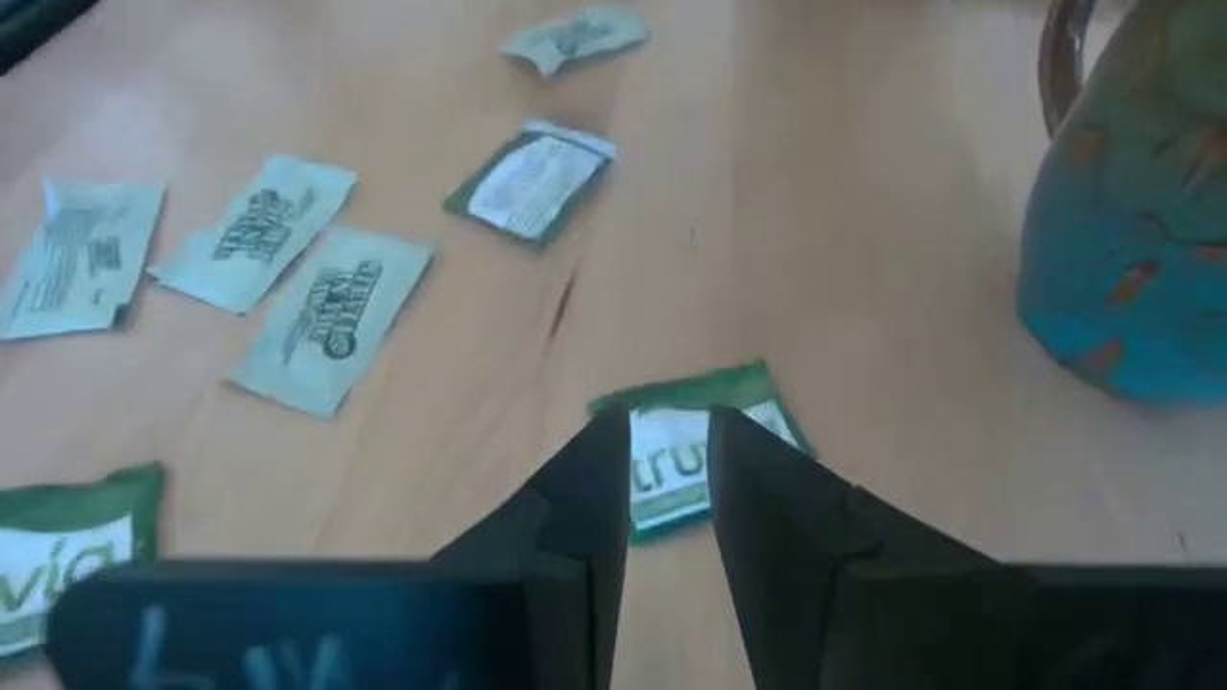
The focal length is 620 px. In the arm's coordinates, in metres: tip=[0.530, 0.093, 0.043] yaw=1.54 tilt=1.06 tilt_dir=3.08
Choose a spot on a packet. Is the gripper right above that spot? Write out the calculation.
Packet: pixel (675, 466)
Going straight down, the gripper lands at: (650, 549)
Offset right in the image ≈ 0.006 m
Offset up in the image ≈ 0.020 m
Image right, in the arm's axes = (cos(yaw), sin(yaw)) = (cos(1.54), sin(1.54)) = (0.031, 1.000)
Image up, in the arm's axes = (-sin(yaw), cos(yaw)) = (-1.000, 0.031)
Move = offset right * image right + offset up * image up = 0.006 * (0.031, 1.000) + 0.020 * (-1.000, 0.031) = (-0.020, 0.007) m
Goal = tip + move = (0.530, 0.093) + (-0.020, 0.007) = (0.510, 0.100) m
Distance to move = sqrt((-0.020)^2 + 0.007^2) = 0.021 m
Lined up (within 0.02 m)? 0.021 >= 0.02, so no
